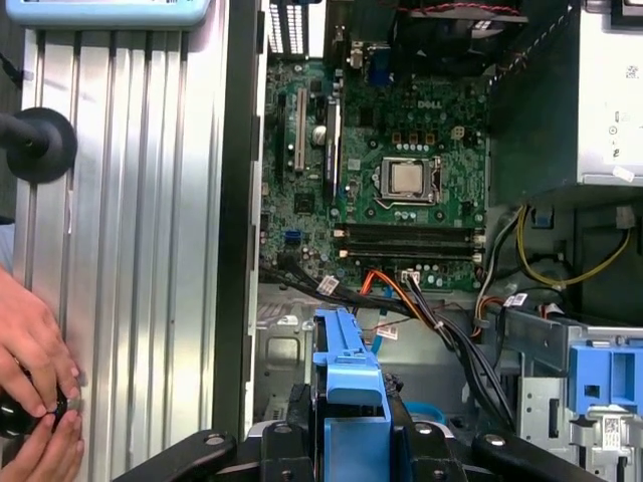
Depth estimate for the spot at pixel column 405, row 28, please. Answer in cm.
31.8 cm, roughly.
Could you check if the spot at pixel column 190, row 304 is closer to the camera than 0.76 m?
yes
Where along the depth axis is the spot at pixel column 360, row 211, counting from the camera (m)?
I'd estimate 0.428 m.
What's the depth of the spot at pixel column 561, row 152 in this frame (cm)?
Maybe 31.2 cm.
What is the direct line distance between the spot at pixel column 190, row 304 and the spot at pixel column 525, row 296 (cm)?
Just about 33.9 cm.
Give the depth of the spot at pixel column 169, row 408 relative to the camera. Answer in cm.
Close to 43.8 cm.
